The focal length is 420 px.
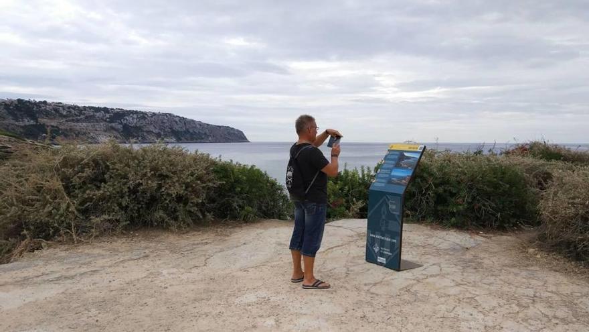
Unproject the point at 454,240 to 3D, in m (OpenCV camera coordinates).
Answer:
(2.48, 1.16, 6.59)

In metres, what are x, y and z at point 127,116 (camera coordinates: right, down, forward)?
(-7.47, -2.22, 18.95)

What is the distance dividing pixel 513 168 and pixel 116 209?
7.10 meters

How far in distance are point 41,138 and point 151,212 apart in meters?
3.43

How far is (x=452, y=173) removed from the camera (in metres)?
7.63

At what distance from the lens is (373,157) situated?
13.3 m

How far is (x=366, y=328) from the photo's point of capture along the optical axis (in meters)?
3.63

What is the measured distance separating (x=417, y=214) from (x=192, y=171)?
13.9 feet

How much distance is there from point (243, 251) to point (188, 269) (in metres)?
0.98

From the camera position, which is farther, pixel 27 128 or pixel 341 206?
pixel 27 128

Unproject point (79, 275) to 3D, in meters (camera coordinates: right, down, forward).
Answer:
(-2.61, 1.33, 5.13)

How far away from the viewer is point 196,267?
17.9 feet

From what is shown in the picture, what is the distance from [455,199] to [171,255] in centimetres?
484

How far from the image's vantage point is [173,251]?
6.27 m

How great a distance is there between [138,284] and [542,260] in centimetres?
514

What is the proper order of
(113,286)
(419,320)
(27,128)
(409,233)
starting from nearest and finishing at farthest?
(419,320)
(113,286)
(409,233)
(27,128)

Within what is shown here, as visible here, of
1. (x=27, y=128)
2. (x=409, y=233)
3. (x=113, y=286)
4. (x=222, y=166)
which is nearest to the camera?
(x=113, y=286)

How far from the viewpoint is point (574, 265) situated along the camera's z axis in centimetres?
542

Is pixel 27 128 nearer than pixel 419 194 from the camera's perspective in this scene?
No

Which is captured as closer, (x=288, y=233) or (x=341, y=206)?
(x=288, y=233)

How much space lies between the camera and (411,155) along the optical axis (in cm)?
521

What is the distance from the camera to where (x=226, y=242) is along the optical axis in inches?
266

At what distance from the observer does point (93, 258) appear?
5.88m
